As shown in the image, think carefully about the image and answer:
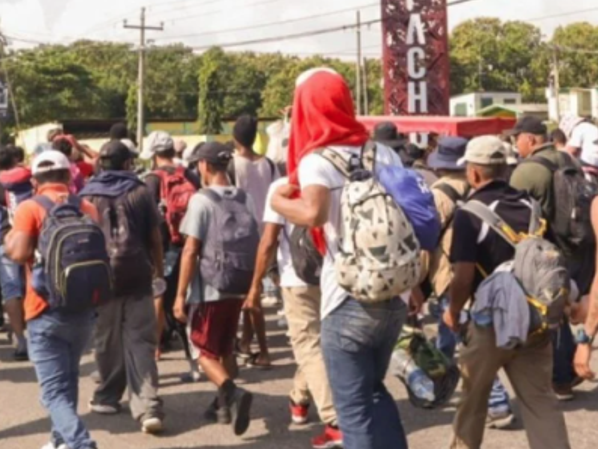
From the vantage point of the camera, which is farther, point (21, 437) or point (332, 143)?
point (21, 437)

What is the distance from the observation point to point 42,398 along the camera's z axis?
603 centimetres

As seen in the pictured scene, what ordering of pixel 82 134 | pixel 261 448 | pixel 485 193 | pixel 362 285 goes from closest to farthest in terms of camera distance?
pixel 362 285, pixel 485 193, pixel 261 448, pixel 82 134

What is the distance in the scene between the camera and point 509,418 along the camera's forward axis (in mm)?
6846

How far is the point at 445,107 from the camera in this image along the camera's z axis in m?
31.1

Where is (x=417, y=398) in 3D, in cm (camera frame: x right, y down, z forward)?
(53, 78, 488)

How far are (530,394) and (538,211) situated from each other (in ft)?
2.93

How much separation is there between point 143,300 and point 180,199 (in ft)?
5.79

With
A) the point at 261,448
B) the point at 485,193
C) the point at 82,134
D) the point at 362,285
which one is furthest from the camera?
the point at 82,134

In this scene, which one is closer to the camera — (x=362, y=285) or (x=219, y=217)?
(x=362, y=285)

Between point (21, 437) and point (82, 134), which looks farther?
point (82, 134)

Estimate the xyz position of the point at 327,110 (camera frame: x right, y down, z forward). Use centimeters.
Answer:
(12, -50, 475)

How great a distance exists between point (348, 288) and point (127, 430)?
310 centimetres

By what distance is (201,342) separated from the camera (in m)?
7.00

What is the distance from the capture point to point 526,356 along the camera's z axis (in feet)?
16.9

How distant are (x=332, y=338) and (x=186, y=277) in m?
2.40

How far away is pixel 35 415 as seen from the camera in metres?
7.54

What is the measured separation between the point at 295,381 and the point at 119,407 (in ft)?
4.44

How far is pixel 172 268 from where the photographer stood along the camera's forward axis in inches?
358

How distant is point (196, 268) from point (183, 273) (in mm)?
111

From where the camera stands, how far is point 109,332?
7.17 meters

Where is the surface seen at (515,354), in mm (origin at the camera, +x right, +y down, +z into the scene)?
(1025, 615, 5136)

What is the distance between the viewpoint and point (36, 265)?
5.96 meters
